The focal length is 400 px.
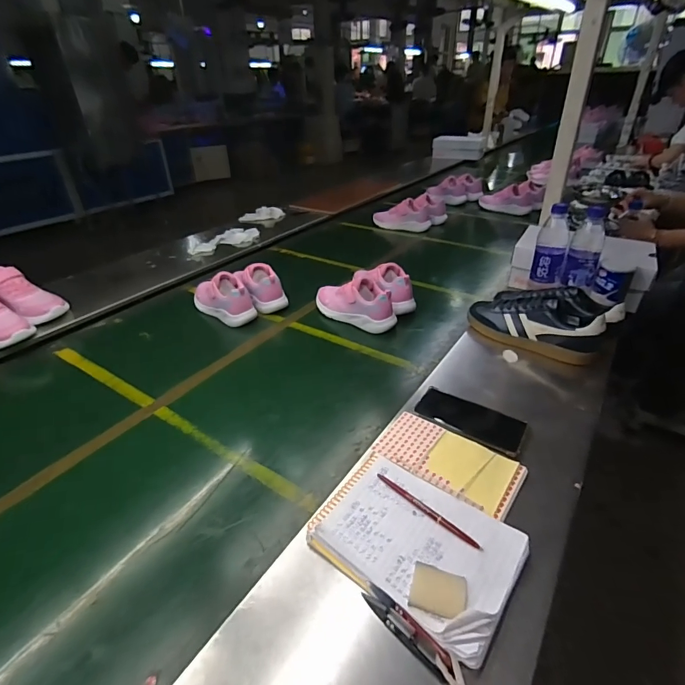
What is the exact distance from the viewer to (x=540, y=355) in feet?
2.542

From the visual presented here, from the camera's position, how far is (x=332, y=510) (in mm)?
494

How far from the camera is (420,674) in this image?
36.8 centimetres

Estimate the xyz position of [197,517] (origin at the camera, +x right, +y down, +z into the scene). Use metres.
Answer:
(-0.192, 0.232, 0.531)

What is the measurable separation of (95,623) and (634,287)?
3.457 feet

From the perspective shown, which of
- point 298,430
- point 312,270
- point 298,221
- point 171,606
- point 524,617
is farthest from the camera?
point 298,221

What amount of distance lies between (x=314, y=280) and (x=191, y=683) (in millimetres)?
912

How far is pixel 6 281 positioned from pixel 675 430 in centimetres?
206.0

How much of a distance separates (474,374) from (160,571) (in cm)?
56.4

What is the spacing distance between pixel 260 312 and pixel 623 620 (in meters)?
1.163

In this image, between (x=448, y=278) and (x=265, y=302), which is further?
(x=448, y=278)

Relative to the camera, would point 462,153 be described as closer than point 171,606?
No

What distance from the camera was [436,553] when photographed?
1.468 feet

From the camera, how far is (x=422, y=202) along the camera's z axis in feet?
4.751

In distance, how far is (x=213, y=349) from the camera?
1027mm

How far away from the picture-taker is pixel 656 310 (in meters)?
1.349

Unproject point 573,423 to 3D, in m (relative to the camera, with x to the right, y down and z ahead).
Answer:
(0.359, 0.126, 0.623)

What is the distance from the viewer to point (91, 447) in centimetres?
64.7

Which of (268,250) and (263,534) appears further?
(268,250)

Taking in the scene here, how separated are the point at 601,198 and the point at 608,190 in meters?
0.033

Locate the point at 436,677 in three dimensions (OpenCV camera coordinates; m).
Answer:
(0.086, 0.305, 0.365)

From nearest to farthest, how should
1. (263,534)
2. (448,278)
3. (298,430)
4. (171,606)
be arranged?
(171,606), (263,534), (298,430), (448,278)

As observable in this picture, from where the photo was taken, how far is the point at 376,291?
0.914 m
